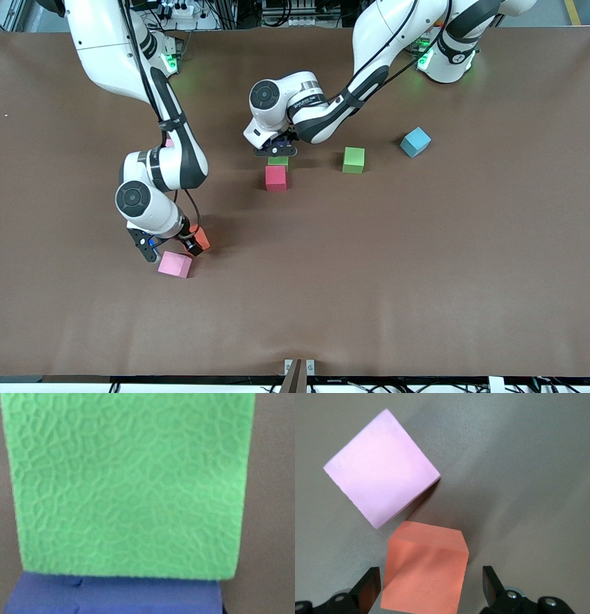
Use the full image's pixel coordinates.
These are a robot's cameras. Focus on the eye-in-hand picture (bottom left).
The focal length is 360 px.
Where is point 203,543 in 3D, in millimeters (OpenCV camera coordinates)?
(15, 10, 97)

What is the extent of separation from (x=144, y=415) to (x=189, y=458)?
0.051 ft

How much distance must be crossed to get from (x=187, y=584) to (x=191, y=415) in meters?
0.05

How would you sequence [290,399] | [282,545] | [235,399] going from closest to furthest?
[235,399] → [290,399] → [282,545]

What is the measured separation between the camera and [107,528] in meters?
0.10

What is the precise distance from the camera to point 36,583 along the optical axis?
11.1cm

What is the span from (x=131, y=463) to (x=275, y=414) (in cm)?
7.6

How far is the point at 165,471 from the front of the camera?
90 mm

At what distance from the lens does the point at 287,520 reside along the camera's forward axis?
0.514 feet

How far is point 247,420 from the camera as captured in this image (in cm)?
8.4

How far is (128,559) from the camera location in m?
0.10

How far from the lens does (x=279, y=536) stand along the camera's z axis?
0.16 metres

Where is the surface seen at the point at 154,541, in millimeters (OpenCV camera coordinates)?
(2, 10, 97)

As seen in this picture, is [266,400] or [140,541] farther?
[266,400]

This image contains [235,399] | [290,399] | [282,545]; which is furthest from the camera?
[282,545]

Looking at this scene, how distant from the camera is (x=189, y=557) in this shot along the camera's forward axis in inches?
3.87

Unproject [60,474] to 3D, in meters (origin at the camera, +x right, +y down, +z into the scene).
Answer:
(-0.022, -0.007, 0.092)

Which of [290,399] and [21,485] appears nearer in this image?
[21,485]

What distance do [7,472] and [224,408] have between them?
0.350 ft

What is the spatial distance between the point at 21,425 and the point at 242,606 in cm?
13.6

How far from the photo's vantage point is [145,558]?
99 mm

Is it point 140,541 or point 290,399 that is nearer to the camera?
point 140,541
